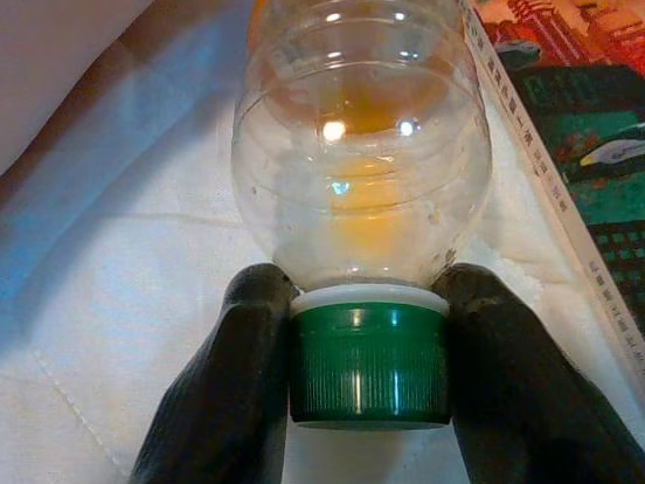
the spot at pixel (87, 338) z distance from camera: 12.0 cm.
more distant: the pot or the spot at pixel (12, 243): No pot in view.
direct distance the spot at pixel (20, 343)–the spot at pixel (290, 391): 8.2 cm.
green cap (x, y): (368, 366)
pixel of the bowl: Not found.
